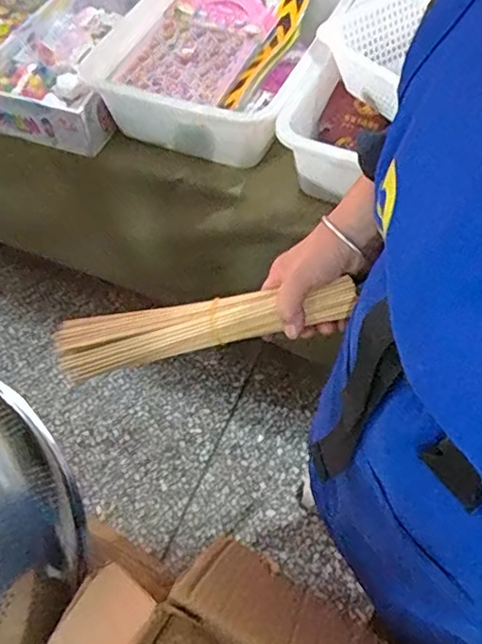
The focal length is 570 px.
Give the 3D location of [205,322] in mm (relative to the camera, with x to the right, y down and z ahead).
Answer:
(-33, 1, 515)

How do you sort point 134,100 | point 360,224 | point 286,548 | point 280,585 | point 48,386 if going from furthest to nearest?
point 48,386
point 286,548
point 134,100
point 280,585
point 360,224

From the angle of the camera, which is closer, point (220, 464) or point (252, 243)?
point (252, 243)

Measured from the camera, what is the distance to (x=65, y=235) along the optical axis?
1.190 metres

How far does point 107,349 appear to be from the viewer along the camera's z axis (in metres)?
0.549

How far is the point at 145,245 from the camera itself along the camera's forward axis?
111.9 cm

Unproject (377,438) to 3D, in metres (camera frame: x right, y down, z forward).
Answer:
(0.084, 0.072, 0.355)

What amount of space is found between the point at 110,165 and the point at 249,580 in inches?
29.52

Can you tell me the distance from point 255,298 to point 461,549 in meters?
0.258

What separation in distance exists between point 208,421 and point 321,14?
0.869 m

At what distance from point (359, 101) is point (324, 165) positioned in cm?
24.0

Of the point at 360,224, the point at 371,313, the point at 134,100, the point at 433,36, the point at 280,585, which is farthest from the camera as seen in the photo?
the point at 134,100

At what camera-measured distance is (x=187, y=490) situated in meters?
1.222

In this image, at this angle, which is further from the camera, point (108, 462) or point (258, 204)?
point (108, 462)

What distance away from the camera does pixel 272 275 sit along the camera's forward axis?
515mm

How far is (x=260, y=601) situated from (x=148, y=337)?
0.876 ft

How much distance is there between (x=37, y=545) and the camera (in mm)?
784

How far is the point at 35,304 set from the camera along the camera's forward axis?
1471 mm

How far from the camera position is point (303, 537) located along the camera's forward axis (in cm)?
116.9

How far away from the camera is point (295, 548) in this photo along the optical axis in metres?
1.158

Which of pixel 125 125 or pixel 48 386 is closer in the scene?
pixel 125 125

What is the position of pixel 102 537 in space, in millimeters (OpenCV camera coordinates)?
(-223, 346, 896)

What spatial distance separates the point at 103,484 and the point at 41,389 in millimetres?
294
